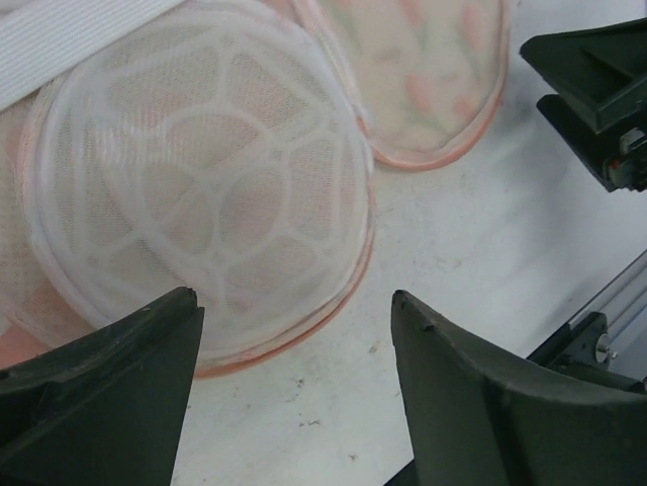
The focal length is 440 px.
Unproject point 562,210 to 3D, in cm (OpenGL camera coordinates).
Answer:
(21.2, 2.9, -39.3)

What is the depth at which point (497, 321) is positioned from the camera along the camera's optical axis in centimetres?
35.3

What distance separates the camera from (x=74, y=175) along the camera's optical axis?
17.2 cm

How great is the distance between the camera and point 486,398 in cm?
6.7

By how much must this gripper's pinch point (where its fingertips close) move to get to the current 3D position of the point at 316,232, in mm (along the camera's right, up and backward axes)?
(7, 24, -90)

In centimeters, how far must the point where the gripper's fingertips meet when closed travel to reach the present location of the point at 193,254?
7.6

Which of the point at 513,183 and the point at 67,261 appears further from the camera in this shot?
the point at 513,183

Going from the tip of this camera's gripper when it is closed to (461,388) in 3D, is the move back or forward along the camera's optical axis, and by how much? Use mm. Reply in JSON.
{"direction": "back", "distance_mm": 71}

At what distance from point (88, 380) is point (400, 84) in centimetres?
24.6

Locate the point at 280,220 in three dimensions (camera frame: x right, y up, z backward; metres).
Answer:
(-0.023, 0.012, -0.228)

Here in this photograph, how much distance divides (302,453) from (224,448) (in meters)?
0.051

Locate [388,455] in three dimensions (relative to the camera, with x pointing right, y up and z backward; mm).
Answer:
(44, -143, -295)

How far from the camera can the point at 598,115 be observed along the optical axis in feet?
0.791

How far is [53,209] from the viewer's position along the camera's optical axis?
16.9 cm

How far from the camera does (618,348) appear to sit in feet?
1.606

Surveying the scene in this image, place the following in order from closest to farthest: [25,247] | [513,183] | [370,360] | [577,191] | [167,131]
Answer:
[25,247], [167,131], [370,360], [513,183], [577,191]

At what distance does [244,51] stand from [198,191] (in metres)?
0.071

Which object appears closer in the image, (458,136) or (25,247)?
(25,247)

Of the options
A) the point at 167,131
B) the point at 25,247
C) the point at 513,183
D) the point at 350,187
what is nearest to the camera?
the point at 25,247

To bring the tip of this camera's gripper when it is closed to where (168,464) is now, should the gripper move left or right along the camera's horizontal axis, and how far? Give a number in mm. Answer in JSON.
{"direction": "left", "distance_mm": 31}

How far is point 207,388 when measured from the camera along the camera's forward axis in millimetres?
214

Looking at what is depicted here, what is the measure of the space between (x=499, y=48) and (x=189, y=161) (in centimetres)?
24.8

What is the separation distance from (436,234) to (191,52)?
0.190 meters

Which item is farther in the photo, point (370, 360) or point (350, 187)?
point (370, 360)

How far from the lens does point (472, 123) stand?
0.312 m

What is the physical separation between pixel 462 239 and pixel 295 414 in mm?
168

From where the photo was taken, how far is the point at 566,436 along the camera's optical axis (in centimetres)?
4.8
